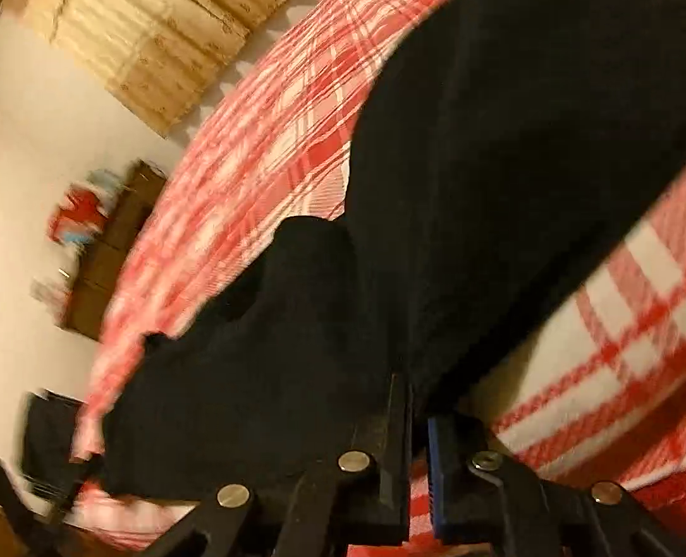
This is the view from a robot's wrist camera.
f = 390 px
Looking through the camera, pixel column 535, row 509 is about 0.05 m away.
The depth of pixel column 162, row 182 is 2.58 m.
When pixel column 243, row 252 and pixel column 211, row 57 are compared by distance to the camera, the closer is pixel column 243, row 252.
The camera is separated from pixel column 179, row 66 by 2.03 m.
